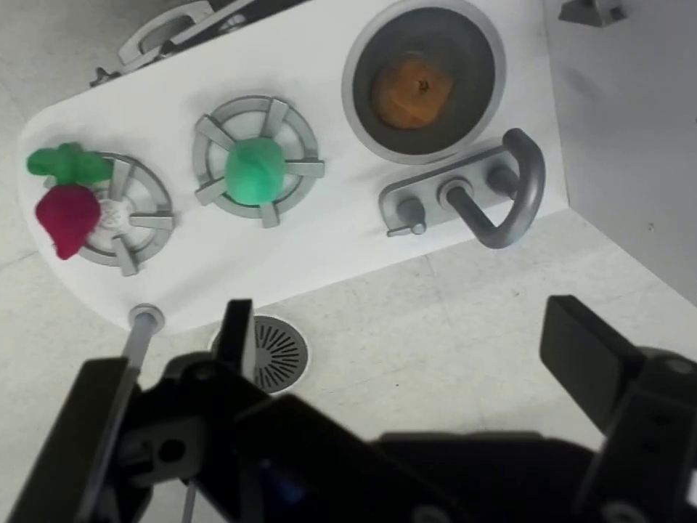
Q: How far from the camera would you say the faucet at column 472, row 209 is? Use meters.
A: 0.557 meters
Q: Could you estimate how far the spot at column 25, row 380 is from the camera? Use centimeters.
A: 137.5 centimeters
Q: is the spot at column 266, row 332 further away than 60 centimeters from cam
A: yes
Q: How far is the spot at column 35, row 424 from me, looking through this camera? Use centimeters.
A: 144.8 centimeters
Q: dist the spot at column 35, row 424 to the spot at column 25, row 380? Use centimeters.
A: 15.9 centimeters
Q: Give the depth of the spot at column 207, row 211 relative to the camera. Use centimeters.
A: 61.8 centimeters
